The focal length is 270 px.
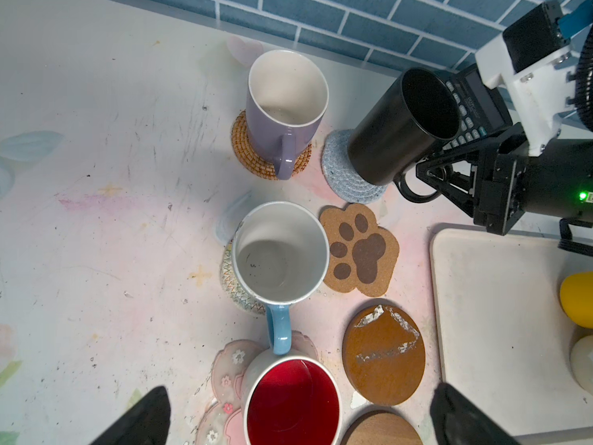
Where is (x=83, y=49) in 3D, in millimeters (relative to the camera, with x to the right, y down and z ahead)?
(-261, -198, 347)

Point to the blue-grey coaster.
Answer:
(335,175)

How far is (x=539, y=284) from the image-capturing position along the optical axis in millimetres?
421

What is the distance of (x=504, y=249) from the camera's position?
1.385ft

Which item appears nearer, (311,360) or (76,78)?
(311,360)

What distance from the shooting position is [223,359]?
0.285 metres

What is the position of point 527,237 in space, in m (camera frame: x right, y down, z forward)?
(0.377, 0.024, 0.430)

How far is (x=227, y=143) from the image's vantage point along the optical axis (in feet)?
1.171

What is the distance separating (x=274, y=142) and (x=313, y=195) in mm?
94

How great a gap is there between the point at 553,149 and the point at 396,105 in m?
0.129

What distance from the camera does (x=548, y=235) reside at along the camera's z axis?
0.456 metres

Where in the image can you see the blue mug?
(279,252)

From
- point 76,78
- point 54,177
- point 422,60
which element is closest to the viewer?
point 54,177

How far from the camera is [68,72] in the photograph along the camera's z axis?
13.14 inches

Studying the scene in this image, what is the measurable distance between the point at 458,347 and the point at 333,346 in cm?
18.3

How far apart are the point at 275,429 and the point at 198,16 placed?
0.525 meters

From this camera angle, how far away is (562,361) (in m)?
0.393

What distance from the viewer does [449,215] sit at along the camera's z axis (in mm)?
416

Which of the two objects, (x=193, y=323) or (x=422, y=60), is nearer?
(x=193, y=323)
